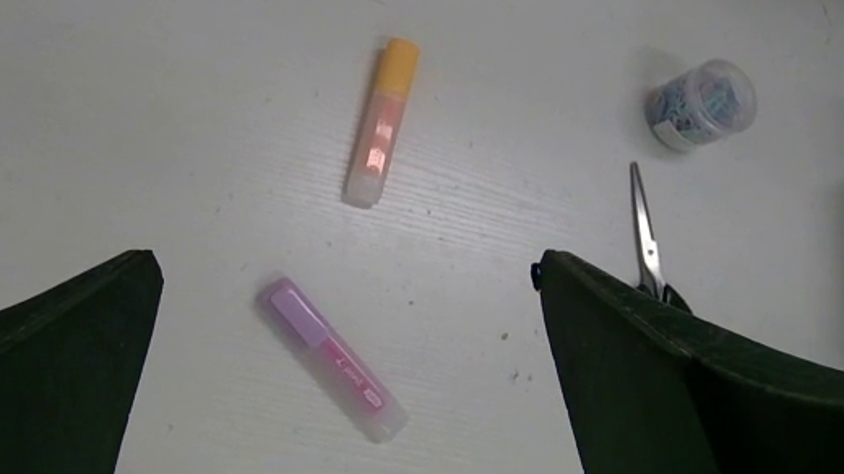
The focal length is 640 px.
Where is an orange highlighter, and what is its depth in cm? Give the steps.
Position in the image: (383, 120)
Opposite edges: (357, 207), (403, 39)
Apparent size = sqrt((403 - 357)^2 + (207 - 39)^2) = 174 px
Actual size ≈ 12.0 cm
Depth = focal length * actual size / apparent size = 640 * 12.0 / 174 = 44.1 cm
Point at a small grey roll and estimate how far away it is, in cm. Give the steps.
Position in the image: (700, 104)
Opposite edges: (686, 72), (716, 140)
Apparent size = sqrt((716 - 686)^2 + (140 - 72)^2) = 74 px
Actual size ≈ 5.6 cm
Depth = focal length * actual size / apparent size = 640 * 5.6 / 74 = 48.4 cm
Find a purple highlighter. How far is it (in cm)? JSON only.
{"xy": [328, 356], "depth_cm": 37.9}
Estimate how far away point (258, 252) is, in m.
0.392
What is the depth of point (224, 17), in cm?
41.9
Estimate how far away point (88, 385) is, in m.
0.113
